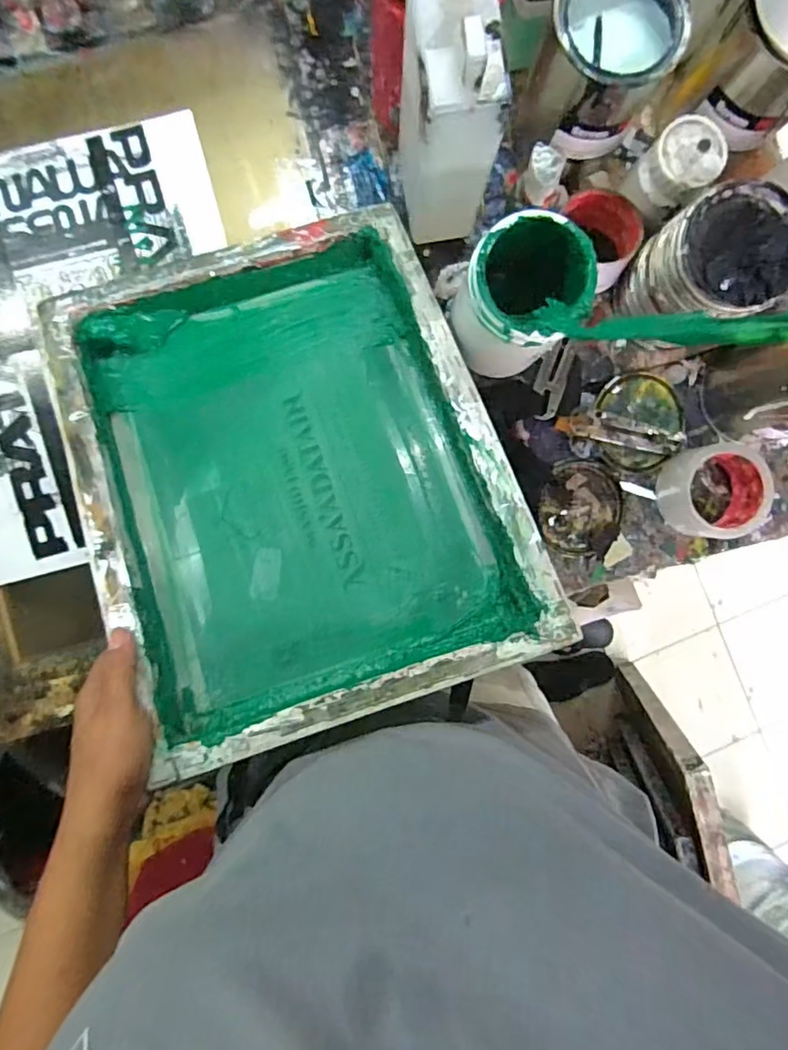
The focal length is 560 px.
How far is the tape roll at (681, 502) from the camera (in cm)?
58.3
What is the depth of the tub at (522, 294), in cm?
50.2
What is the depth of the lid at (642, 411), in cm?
59.0
